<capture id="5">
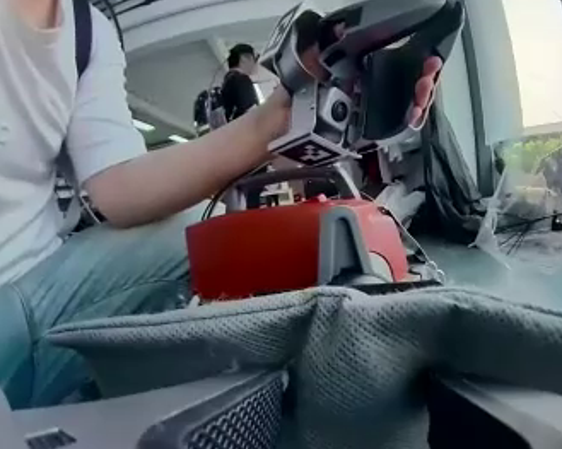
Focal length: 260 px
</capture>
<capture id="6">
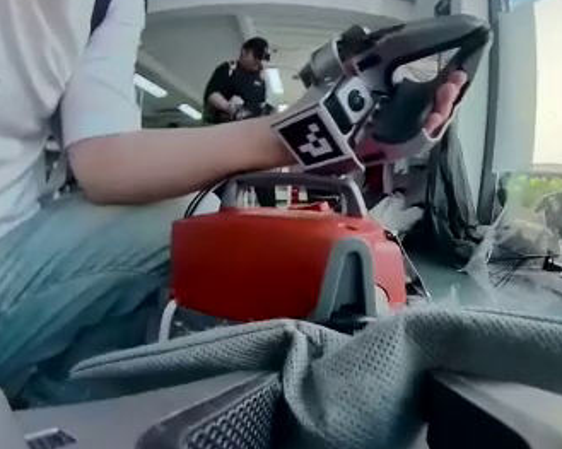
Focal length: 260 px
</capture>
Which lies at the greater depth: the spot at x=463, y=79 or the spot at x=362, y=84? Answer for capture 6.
The spot at x=362, y=84
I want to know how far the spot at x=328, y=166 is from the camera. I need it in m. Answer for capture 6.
0.224 m
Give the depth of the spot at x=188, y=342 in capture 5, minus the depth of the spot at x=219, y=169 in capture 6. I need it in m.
-0.186 m
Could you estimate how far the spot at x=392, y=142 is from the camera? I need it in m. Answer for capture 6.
0.182 m
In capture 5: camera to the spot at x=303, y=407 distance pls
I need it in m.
0.086 m
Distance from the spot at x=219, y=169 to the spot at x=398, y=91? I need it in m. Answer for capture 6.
0.197 m
